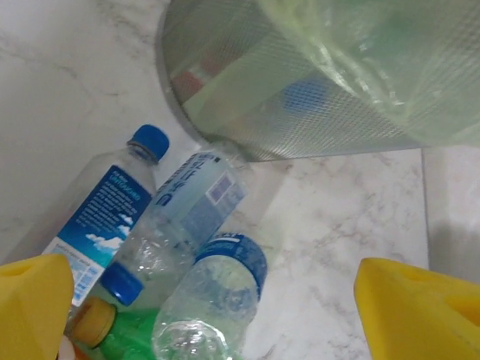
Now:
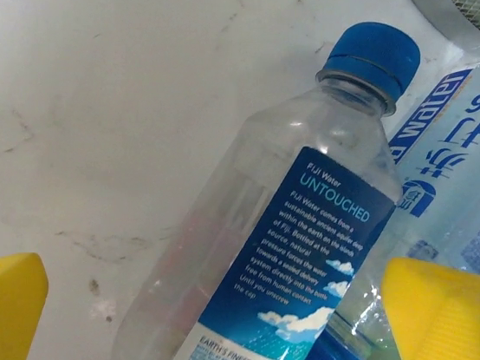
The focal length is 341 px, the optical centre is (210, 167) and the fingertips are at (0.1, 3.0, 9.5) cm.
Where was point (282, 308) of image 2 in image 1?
[97, 233]
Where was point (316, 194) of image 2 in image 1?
[116, 184]
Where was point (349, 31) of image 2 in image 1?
[142, 127]
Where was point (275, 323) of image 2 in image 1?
[93, 240]
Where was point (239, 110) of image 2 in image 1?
[88, 154]
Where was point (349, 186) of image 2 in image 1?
[131, 182]
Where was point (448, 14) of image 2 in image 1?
[191, 129]
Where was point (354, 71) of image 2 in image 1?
[141, 143]
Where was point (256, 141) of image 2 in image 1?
[93, 168]
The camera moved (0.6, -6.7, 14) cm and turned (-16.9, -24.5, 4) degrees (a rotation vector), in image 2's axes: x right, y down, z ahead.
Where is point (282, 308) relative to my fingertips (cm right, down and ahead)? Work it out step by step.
Same point in image 1: (97, 233)
Lens distortion: small
With the camera's turn undone = (97, 233) rotated by (16.9, 24.5, -4) degrees = (249, 132)
Shift in y = 132 - 308 = -176 px
Pixels from centre = 132 - 167 = -35 px
Depth = (focal length * move down - pixels from centre * move ahead) / shift = (341 * (-6.7) - (-35) * 14) / (-176) = (-2284.7 - (-490)) / (-176) = -1794.7 / (-176) = 10.2 cm
Right of the camera = (x - centre x) * depth / focal length = (282 - 210) * 10.2 / 341 = 2.2 cm
Down from the camera = (y - centre y) * depth / focal length = (308 - 167) * 10.2 / 341 = 4.2 cm
Offset = (right, down, depth) - fingertips = (2.2, 4.2, 10.2) - (0.1, 3.0, 9.5) = (2.1, 1.2, 0.7) cm
Between the fingers? maybe
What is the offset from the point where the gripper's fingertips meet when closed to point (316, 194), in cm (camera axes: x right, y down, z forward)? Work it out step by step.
Same point in image 1: (116, 184)
Lens distortion: small
With the camera's turn undone = (116, 184) rotated by (16.9, 24.5, -4) degrees = (263, 82)
Shift in y = 82 - 194 = -112 px
Pixels from centre = 82 - 167 = -85 px
Depth = (focal length * move down - pixels from centre * move ahead) / shift = (341 * (-6.7) - (-85) * 14) / (-112) = (-2284.7 - (-1190)) / (-112) = -1094.7 / (-112) = 9.8 cm
Right of the camera = (x - centre x) * depth / focal length = (316 - 210) * 9.8 / 341 = 3.0 cm
Down from the camera = (y - centre y) * depth / focal length = (194 - 167) * 9.8 / 341 = 0.8 cm
Offset = (right, down, depth) - fingertips = (3.0, 0.8, 9.8) - (0.1, 3.0, 9.5) = (2.9, -2.2, 0.3) cm
Between the fingers? no
